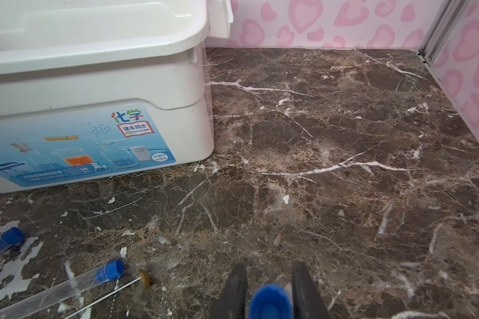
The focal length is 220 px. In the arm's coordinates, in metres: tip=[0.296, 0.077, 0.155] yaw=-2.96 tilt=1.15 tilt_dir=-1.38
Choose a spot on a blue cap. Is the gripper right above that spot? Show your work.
Blue cap: at (111, 272)
Spot straight below the gripper: (269, 311)
Offset right in the picture: about -0.155 m
Offset up in the picture: about 0.030 m
Picture right, in the arm's axes = (cos(yaw), sin(yaw)) = (cos(-2.96), sin(-2.96)) = (-0.984, -0.181)
Picture up, in the arm's axes = (-sin(yaw), cos(yaw)) = (0.181, -0.984)
Move = offset right * picture right + offset up * picture up = -0.155 * (-0.984, -0.181) + 0.030 * (0.181, -0.984) = (0.158, -0.001) m
Goal = tip + move = (0.296, 0.077) + (0.158, -0.001) = (0.454, 0.076) m
Distance to move = sqrt(0.158^2 + (-0.001)^2) = 0.158 m
Lined up (within 0.02 m)? 0.158 >= 0.02, so no
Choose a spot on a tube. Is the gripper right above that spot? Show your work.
Tube: at (38, 302)
Spot straight below the gripper: (269, 311)
Offset right in the picture: about -0.223 m
Offset up in the picture: about 0.008 m
Picture right, in the arm's axes = (cos(yaw), sin(yaw)) = (cos(-2.96), sin(-2.96)) = (-0.984, -0.181)
Picture up, in the arm's axes = (-sin(yaw), cos(yaw)) = (0.181, -0.984)
Move = offset right * picture right + offset up * picture up = -0.223 * (-0.984, -0.181) + 0.008 * (0.181, -0.984) = (0.221, 0.032) m
Goal = tip + move = (0.296, 0.077) + (0.221, 0.032) = (0.517, 0.109) m
Distance to move = sqrt(0.221^2 + 0.032^2) = 0.223 m
Lined up (within 0.02 m)? 0.223 >= 0.02, so no
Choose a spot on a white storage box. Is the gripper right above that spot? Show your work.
White storage box: at (82, 101)
Spot straight below the gripper: (269, 311)
Offset right in the picture: about -0.158 m
Offset up in the picture: about 0.131 m
Picture right, in the arm's axes = (cos(yaw), sin(yaw)) = (cos(-2.96), sin(-2.96)) = (-0.984, -0.181)
Picture up, in the arm's axes = (-sin(yaw), cos(yaw)) = (0.181, -0.984)
Move = offset right * picture right + offset up * picture up = -0.158 * (-0.984, -0.181) + 0.131 * (0.181, -0.984) = (0.179, -0.100) m
Goal = tip + move = (0.296, 0.077) + (0.179, -0.100) = (0.475, -0.023) m
Distance to move = sqrt(0.179^2 + (-0.100)^2) = 0.205 m
Lined up (within 0.02 m)? 0.205 >= 0.02, so no
